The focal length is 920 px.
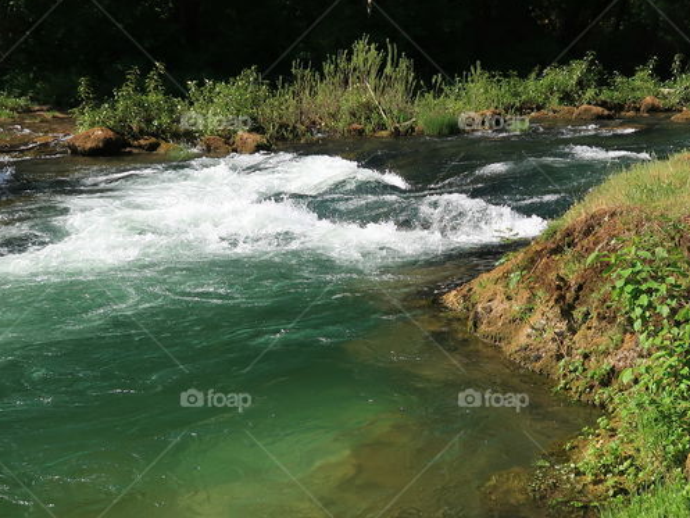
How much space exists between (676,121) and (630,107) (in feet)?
7.84

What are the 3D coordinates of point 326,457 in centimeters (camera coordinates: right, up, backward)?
(-10, -130, -625)

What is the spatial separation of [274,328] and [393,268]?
2146 mm

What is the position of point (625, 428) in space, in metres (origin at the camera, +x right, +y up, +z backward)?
(1.80, -1.09, -5.82)

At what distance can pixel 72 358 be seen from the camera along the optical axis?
323 inches

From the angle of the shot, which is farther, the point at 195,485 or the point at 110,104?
the point at 110,104

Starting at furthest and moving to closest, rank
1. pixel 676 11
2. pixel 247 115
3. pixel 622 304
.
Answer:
pixel 676 11
pixel 247 115
pixel 622 304

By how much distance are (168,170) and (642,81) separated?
14305 millimetres

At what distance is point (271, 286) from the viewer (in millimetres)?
10015

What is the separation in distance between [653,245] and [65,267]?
6.84 meters

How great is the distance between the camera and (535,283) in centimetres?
795

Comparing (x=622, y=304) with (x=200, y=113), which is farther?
(x=200, y=113)

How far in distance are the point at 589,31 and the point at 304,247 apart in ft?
81.3

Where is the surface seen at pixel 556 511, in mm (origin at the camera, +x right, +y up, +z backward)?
(1207, -1443, -5258)

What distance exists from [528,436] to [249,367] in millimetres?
2604

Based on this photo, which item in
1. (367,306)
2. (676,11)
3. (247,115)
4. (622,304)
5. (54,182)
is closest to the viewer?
(622,304)

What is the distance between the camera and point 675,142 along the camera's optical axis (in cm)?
1724

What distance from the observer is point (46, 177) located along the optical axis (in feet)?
54.1

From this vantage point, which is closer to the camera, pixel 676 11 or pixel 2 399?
pixel 2 399

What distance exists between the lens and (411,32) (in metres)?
30.7

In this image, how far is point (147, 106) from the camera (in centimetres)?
2083

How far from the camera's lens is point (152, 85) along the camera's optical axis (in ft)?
71.7

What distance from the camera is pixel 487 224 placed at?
1172cm
